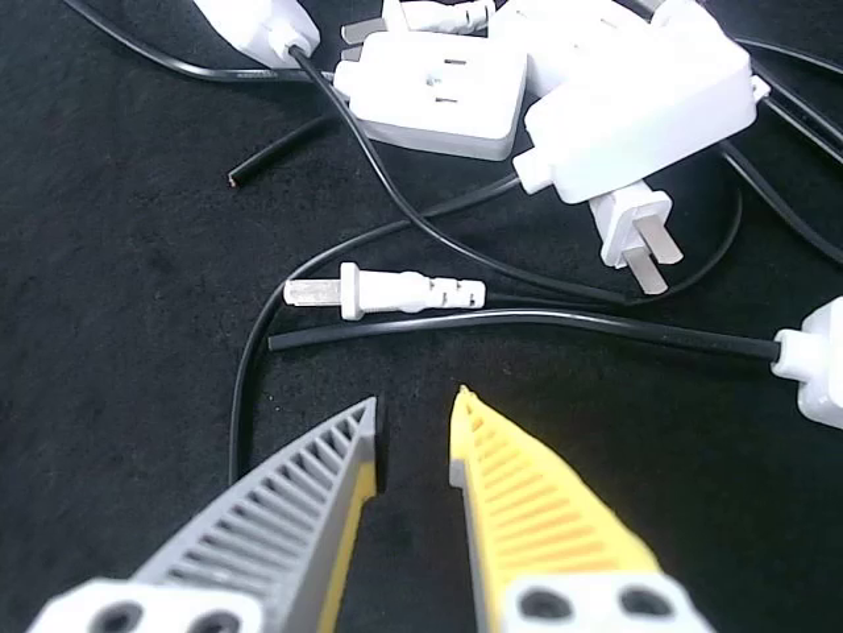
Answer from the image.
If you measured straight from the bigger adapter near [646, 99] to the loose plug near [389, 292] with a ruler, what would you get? 3.1 inches
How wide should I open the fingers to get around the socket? 1.3 inches
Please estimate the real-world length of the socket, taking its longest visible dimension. 2.2 inches
